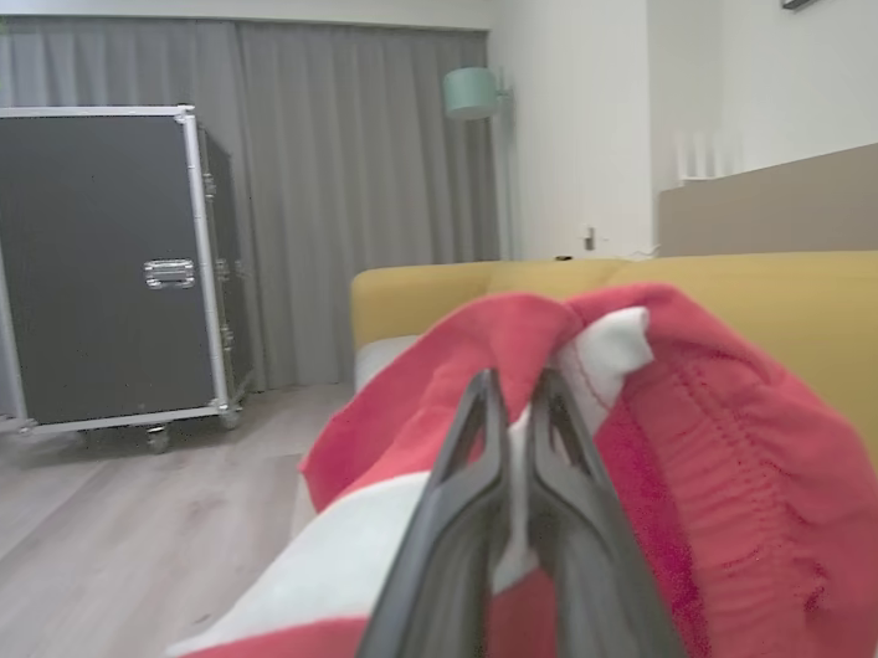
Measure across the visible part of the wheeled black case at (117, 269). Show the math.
Real size ≈ 115.8 cm
Opposite edges: (100, 108), (135, 425)
Size in the image = √((135 - 100)² + (425 - 108)²) = 319 px
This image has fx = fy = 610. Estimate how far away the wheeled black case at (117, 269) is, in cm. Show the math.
Distance from the camera = focal length · real size / size in the image = 610 · 115.8 / 319 = 221.4 cm
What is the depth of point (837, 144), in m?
1.574
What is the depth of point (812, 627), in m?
0.111
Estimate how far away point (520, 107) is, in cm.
316.2
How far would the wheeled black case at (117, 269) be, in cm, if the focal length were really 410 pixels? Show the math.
Distance from the camera = focal length · real size / size in the image = 410 · 115.8 / 319 = 148.8 cm
